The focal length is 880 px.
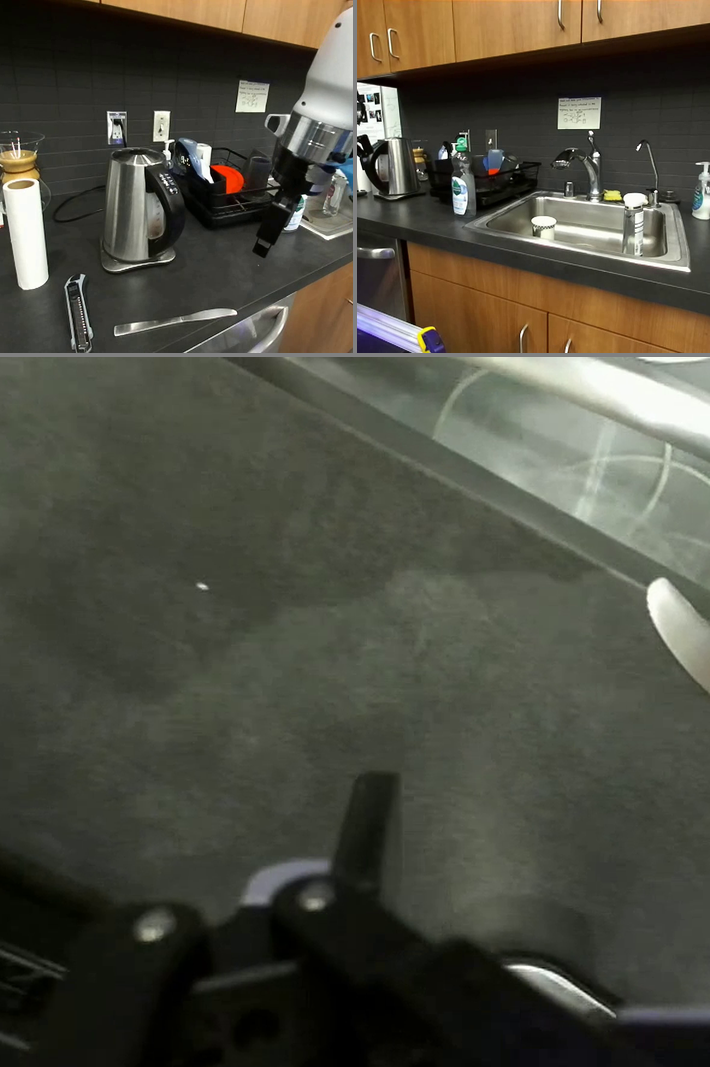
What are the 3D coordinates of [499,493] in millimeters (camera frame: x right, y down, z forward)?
(48, -72, 287)

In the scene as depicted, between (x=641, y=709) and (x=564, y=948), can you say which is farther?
(x=564, y=948)

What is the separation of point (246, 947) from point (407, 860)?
24.7 cm

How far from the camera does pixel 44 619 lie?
326 millimetres

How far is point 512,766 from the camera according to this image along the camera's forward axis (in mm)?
328

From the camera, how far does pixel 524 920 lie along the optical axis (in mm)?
365

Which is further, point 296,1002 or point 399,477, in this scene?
point 399,477

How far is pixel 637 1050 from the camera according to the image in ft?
0.25

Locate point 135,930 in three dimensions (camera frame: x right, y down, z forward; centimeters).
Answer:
(-2.5, 2.5, 10.8)

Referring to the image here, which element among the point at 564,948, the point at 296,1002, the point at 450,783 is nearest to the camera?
the point at 296,1002

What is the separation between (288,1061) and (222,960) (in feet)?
0.06

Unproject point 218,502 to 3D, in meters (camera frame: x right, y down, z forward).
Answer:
(-0.043, -0.068, 0.294)

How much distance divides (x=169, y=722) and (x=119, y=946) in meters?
0.24

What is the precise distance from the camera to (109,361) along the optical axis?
27.8cm

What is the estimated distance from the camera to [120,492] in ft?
0.98

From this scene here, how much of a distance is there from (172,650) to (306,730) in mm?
55

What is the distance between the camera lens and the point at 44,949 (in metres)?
0.35

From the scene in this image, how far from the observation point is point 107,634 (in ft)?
1.06

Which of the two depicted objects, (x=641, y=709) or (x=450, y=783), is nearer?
(x=641, y=709)

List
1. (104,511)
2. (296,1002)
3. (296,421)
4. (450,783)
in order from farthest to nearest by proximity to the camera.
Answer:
(450,783)
(104,511)
(296,421)
(296,1002)

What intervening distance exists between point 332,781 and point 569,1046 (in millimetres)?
265

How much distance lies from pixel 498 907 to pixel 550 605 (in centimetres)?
13.7

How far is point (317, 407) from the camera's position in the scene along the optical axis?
27.4cm
